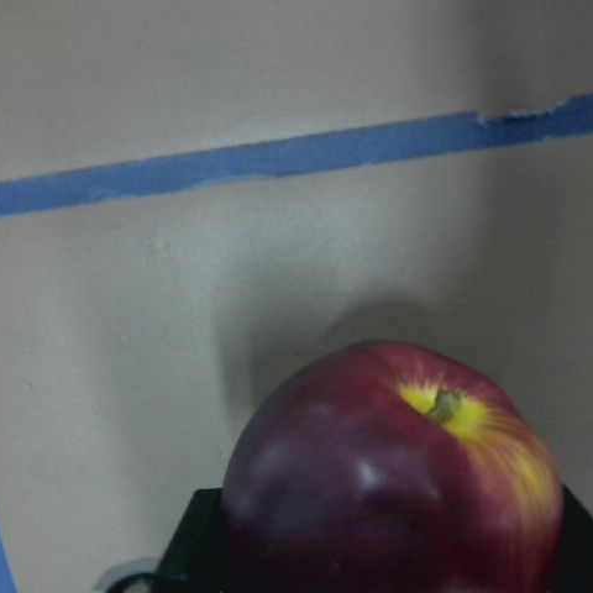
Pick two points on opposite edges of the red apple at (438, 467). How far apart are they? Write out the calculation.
Physical size ~ 8.6 cm
Endpoints: (227, 467), (554, 467)
Apparent size = 554 - 227 = 327 px
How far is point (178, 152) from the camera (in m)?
0.160
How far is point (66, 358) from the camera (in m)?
0.179
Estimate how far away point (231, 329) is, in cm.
17.1
